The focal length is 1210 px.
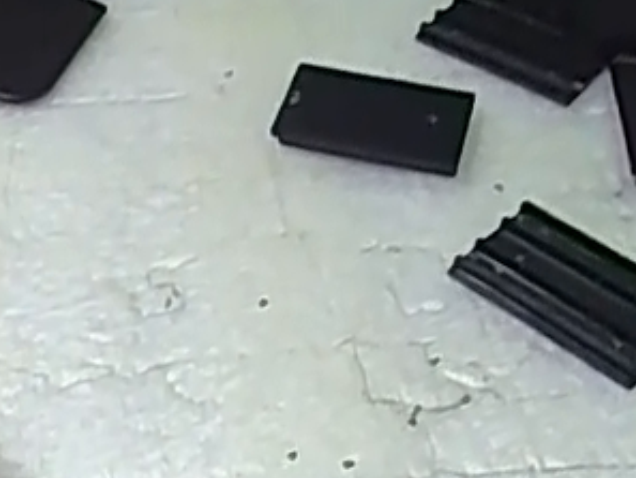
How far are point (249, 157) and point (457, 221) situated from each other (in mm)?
62

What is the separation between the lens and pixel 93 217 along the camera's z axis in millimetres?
332

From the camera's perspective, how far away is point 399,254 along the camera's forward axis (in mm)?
336

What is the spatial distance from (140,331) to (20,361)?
3.2 centimetres

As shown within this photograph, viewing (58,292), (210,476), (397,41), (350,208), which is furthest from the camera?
(397,41)

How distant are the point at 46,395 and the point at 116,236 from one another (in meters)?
0.06

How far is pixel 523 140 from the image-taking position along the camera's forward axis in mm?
370

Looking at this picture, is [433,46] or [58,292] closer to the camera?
[58,292]

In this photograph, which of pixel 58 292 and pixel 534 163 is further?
pixel 534 163

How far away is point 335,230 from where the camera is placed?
34.0 centimetres

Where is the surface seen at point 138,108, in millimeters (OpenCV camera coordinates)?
(-56, -41, 374)

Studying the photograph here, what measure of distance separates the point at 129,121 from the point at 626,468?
0.576ft

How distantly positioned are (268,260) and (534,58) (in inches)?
4.88

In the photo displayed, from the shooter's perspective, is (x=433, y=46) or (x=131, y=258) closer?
(x=131, y=258)

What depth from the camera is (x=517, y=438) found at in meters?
0.29

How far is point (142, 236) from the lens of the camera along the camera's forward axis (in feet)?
1.09

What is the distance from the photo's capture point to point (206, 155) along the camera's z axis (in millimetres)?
355

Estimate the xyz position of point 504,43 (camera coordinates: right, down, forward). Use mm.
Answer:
(60, -63, 400)

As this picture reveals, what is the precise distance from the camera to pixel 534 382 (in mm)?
304

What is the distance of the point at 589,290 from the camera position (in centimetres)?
32.2

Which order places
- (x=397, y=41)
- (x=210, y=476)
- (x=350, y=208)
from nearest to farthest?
(x=210, y=476) → (x=350, y=208) → (x=397, y=41)

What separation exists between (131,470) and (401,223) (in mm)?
109

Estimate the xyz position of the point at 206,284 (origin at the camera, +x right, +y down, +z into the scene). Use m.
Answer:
(-0.030, 0.012, 0.322)
